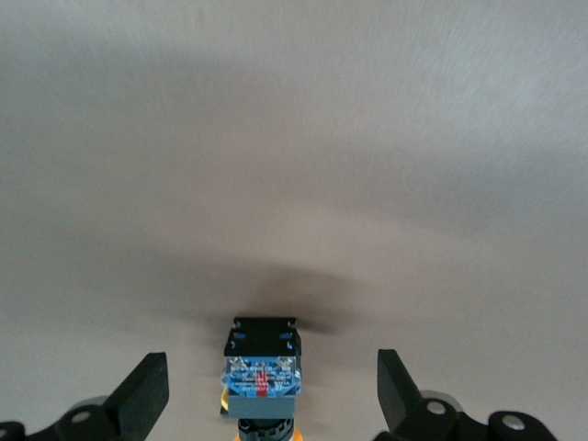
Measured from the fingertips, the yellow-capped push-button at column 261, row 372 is 0.8 cm away.
